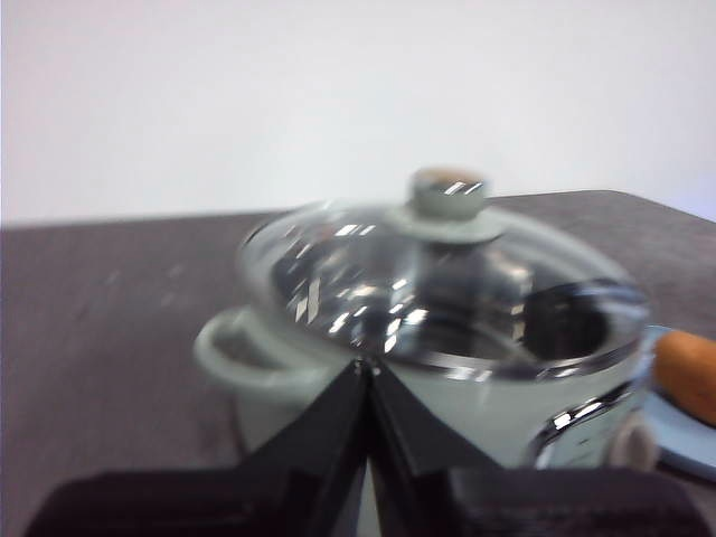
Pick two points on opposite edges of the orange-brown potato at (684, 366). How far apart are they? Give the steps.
Actual size ~ 6.3 cm
Endpoints: (684, 332), (684, 410)
Size in pixels = 410 - 332 = 78 px
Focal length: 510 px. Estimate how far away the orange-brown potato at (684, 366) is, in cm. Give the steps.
Distance = focal length * actual size / size in pixels = 510 * 6.3 / 78 = 41.2 cm
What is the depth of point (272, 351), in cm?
25.0
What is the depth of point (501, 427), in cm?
22.6
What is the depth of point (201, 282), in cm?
57.5
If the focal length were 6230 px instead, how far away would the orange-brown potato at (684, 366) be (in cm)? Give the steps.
Distance = focal length * actual size / size in pixels = 6230 * 6.3 / 78 = 503.2 cm
